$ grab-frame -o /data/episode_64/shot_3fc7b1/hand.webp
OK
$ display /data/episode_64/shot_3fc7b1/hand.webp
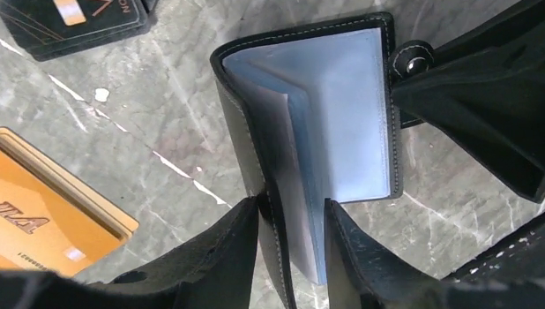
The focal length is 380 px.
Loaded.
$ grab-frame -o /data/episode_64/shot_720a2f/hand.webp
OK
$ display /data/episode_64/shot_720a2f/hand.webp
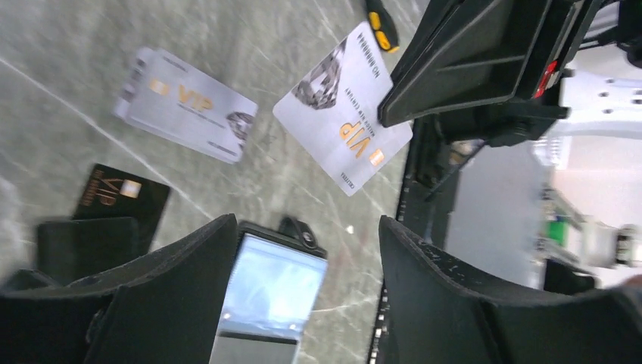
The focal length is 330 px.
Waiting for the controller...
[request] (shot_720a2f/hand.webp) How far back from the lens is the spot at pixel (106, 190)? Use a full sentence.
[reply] Relative to the camera, the spot at pixel (106, 190) sits at a depth of 222 millimeters.
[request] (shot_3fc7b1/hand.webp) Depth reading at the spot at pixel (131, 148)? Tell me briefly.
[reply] The depth of the spot at pixel (131, 148) is 208 millimeters.
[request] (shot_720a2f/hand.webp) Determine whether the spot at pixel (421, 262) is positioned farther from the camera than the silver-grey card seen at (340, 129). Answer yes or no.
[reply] No
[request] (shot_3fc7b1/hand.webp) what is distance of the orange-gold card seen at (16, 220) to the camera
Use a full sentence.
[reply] Looking through the camera, the orange-gold card seen at (16, 220) is about 216 millimeters away.
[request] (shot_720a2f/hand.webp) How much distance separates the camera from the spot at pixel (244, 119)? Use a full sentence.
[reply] The distance from the camera to the spot at pixel (244, 119) is 273 millimeters.
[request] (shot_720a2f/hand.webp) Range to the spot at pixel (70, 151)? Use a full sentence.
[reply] In camera coordinates, the spot at pixel (70, 151) has a depth of 210 millimeters.
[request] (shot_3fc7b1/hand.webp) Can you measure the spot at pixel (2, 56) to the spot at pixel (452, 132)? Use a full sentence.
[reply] The straight-line distance between the spot at pixel (2, 56) and the spot at pixel (452, 132) is 206 millimeters.
